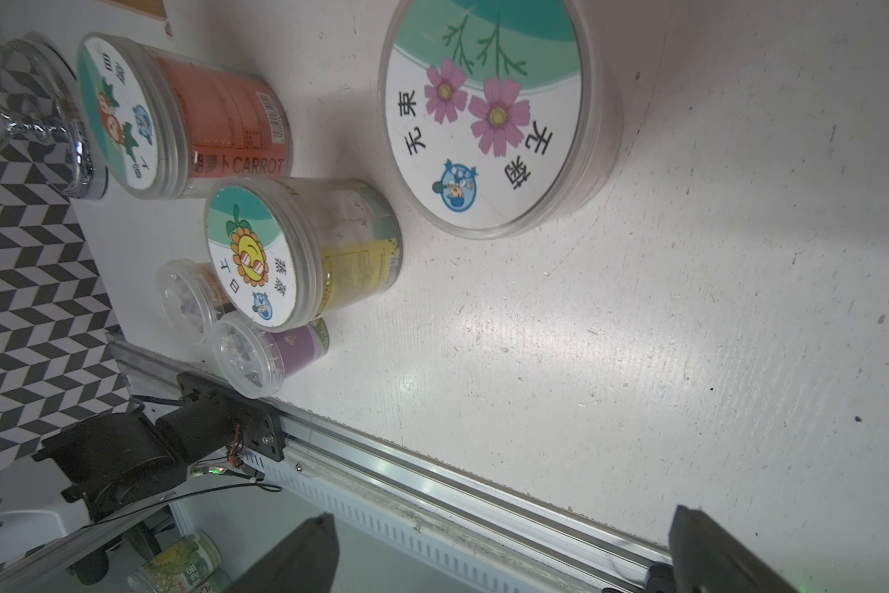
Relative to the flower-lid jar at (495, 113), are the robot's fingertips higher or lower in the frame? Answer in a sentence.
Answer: In the frame, the robot's fingertips appear lower than the flower-lid jar at (495, 113).
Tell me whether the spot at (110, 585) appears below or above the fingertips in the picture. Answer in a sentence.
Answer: The spot at (110, 585) appears below the fingertips in the picture.
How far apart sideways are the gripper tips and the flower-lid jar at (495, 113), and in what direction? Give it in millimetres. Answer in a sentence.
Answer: It's 3 mm right.
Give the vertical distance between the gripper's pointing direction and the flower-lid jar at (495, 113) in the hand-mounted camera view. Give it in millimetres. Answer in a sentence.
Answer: Offset is 96 mm up.
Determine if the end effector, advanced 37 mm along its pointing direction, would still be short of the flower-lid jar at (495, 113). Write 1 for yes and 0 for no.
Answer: 1
